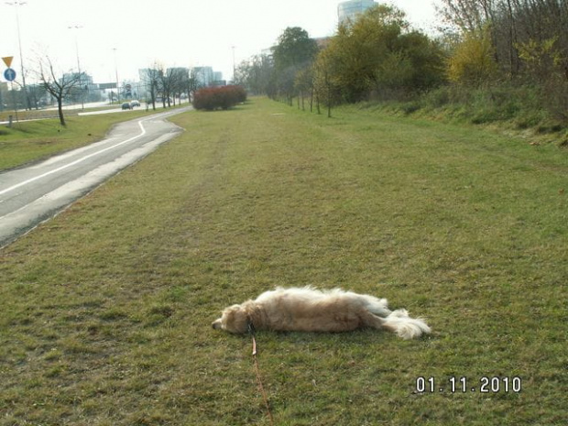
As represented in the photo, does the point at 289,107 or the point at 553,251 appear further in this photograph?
the point at 289,107

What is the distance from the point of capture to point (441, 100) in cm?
2569

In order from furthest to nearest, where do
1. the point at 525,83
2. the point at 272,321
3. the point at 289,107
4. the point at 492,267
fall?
the point at 289,107 > the point at 525,83 > the point at 492,267 > the point at 272,321

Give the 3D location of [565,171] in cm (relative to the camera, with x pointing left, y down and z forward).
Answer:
(-571, -84, 1102)

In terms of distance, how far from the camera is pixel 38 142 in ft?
90.1

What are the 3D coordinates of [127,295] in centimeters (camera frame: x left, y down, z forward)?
(166, 88, 578)

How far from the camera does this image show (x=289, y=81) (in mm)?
71125

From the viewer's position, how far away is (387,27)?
42.2m

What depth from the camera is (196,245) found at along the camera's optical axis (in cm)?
761

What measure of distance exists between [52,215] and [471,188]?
25.9 ft

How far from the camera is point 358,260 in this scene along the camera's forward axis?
6.54m

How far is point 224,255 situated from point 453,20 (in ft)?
100

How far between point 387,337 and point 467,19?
3126 centimetres

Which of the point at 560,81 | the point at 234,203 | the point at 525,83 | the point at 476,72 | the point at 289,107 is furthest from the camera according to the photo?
the point at 289,107

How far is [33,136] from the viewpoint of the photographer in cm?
3234

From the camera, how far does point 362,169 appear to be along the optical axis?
13.3 meters

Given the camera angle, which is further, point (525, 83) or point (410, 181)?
point (525, 83)

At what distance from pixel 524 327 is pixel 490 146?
38.9 ft

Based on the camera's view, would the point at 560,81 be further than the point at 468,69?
No

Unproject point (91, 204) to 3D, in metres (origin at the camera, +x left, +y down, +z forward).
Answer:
(3.90, -0.17, 11.00)

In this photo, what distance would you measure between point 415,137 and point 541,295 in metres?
14.1

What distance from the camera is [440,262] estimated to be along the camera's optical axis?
621 cm

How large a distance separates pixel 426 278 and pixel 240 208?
4834 mm
